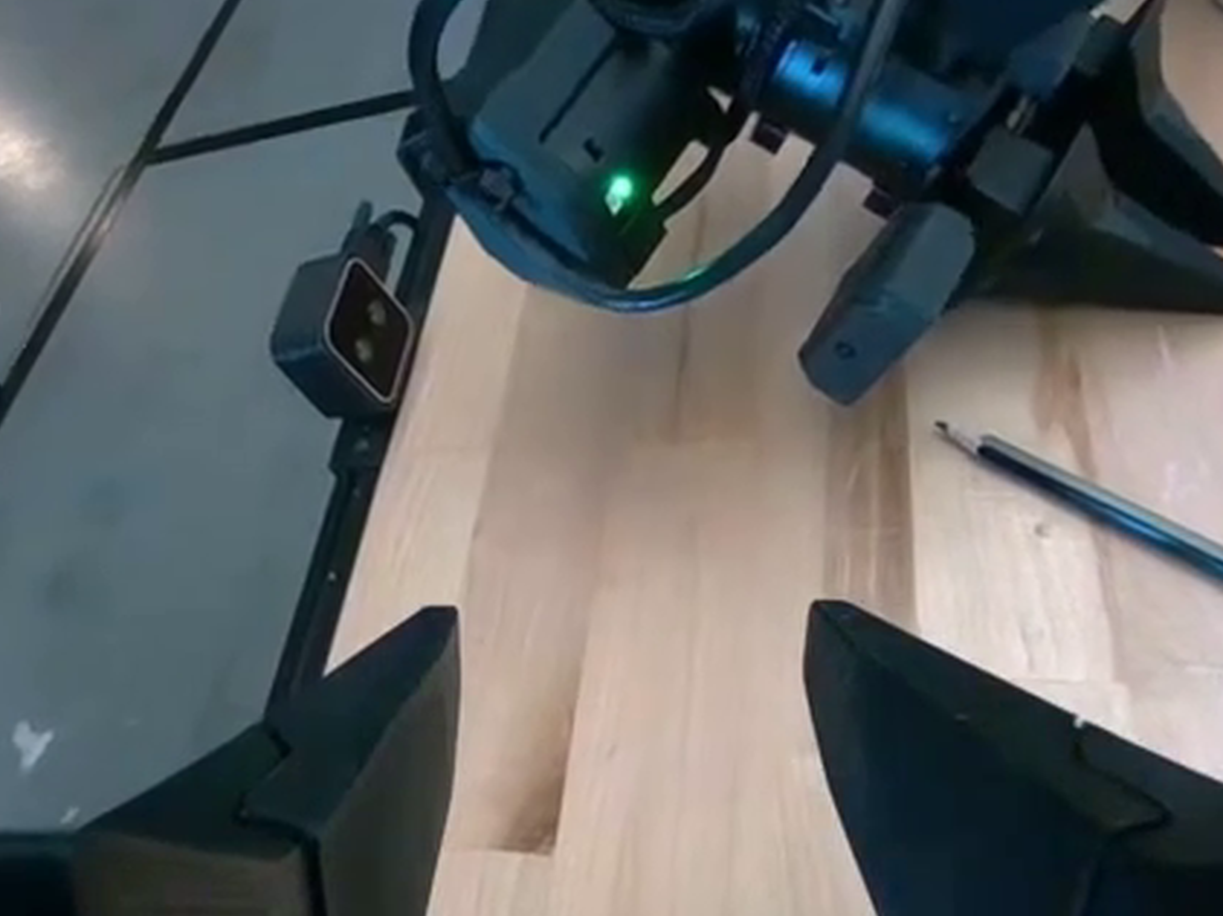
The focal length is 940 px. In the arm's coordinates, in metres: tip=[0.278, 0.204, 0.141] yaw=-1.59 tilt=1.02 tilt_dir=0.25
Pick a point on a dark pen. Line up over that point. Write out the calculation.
Dark pen: pixel (1157, 531)
Spot straight below the gripper: (833, 888)
Error right in the picture ≈ 0.095 m
Error up in the picture ≈ 0.078 m
Picture right, in the arm's axes = (cos(yaw), sin(yaw)) = (cos(-1.59), sin(-1.59)) = (-0.019, -1.000)
Picture up, in the arm's axes = (-sin(yaw), cos(yaw)) = (1.000, -0.019)
Move = error right × picture right + error up × picture up = 0.095 × (-0.019, -1.000) + 0.078 × (1.000, -0.019) = (0.076, -0.096) m
Target = tip + move = (0.278, 0.204) + (0.076, -0.096) = (0.354, 0.108) m
Length of the move = √(0.076² + (-0.096)²) = 0.122 m
Lined up to begin with (within 0.02 m)? 0.122 ≥ 0.02, so no
